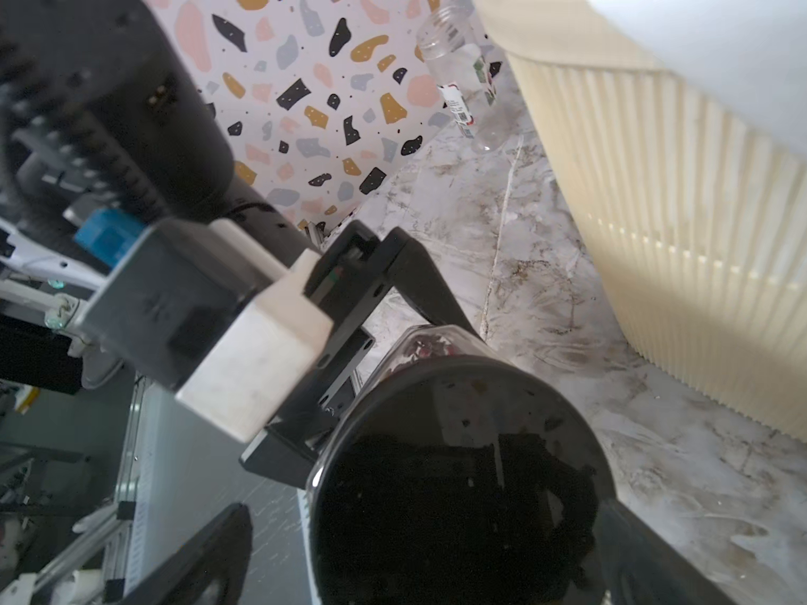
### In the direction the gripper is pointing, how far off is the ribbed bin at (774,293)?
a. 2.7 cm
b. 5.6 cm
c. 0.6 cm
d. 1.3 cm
b

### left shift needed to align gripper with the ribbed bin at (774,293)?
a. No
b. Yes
a

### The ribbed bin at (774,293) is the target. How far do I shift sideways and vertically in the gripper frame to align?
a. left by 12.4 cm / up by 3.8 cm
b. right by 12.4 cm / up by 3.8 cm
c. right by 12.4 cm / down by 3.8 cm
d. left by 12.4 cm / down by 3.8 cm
b

